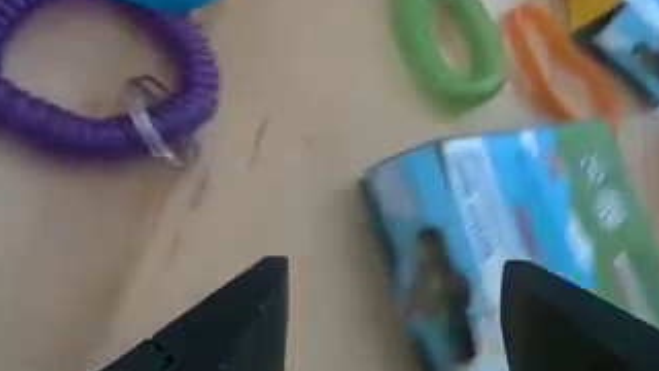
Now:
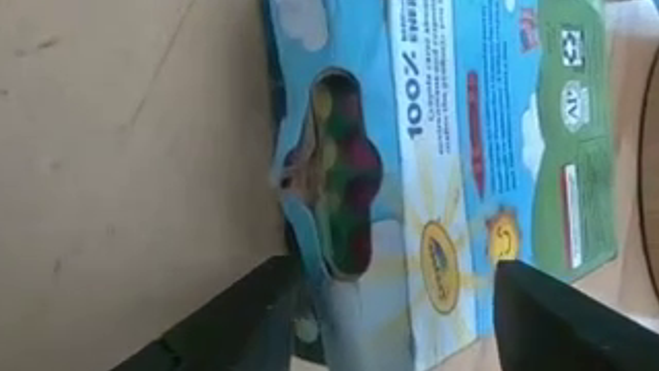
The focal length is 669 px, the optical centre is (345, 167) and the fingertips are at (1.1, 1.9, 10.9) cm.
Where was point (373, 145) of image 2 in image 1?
[461, 270]
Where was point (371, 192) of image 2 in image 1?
[466, 303]
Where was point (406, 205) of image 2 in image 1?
[491, 306]
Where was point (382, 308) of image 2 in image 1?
out of view
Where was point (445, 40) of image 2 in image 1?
[493, 190]
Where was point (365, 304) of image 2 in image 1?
out of view
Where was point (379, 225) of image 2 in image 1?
[477, 323]
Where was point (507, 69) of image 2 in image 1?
[544, 198]
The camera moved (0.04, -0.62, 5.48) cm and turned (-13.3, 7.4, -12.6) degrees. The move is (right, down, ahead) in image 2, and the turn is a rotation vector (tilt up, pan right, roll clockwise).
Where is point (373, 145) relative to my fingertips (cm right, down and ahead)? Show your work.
Same point in image 1: (461, 270)
Lens distortion: small
With the camera's turn undone = (461, 270) rotated by (13.3, -7.4, 12.6) degrees = (365, 127)
Disparity in y = 127 - 145 = -18 px
Pixels from centre = 127 - 167 = -40 px
Depth = (focal length * move down - pixels from centre * move ahead) / disparity = (669 * (-0.62) - (-40) * 5.48) / (-18) = (-414.78 - (-219.2)) / (-18) = -195.58 / (-18) = 10.9 cm
Right of the camera = (x - centre x) * depth / focal length = (373 - 345) * 10.9 / 669 = 0.5 cm
Down from the camera = (y - centre y) * depth / focal length = (145 - 167) * 10.9 / 669 = -0.4 cm
Offset = (right, down, depth) - fingertips = (0.5, -0.4, 10.9) - (1.1, 1.9, 10.9) = (-0.6, -2.3, 0.0) cm
Would the fingertips close on that exact spot? no
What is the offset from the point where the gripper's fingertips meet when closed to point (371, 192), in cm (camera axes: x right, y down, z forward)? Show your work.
Same point in image 1: (466, 303)
Lens distortion: small
With the camera's turn undone = (466, 303) rotated by (13.3, -7.4, 12.6) degrees = (362, 159)
Disparity in y = 159 - 192 = -33 px
Pixels from centre = 159 - 167 = -8 px
Depth = (focal length * move down - pixels from centre * move ahead) / disparity = (669 * (-0.62) - (-8) * 5.48) / (-33) = (-414.78 - (-43.84)) / (-33) = -370.94 / (-33) = 11.2 cm
Right of the camera = (x - centre x) * depth / focal length = (371 - 345) * 11.2 / 669 = 0.4 cm
Down from the camera = (y - centre y) * depth / focal length = (192 - 167) * 11.2 / 669 = 0.4 cm
Offset = (right, down, depth) - fingertips = (0.4, 0.4, 11.2) - (1.1, 1.9, 10.9) = (-0.7, -1.5, 0.3) cm
Would the fingertips close on that exact spot? maybe
